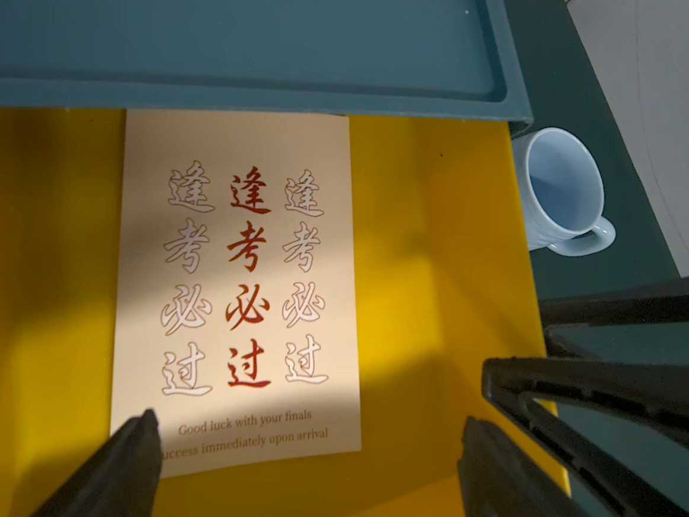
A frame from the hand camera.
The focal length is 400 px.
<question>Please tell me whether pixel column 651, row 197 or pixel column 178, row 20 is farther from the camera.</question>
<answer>pixel column 651, row 197</answer>
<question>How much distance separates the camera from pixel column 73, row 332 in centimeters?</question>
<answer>about 13.7cm</answer>
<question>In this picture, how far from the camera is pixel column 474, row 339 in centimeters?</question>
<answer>about 17.8cm</answer>
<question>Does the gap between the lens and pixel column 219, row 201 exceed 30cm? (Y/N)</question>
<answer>N</answer>
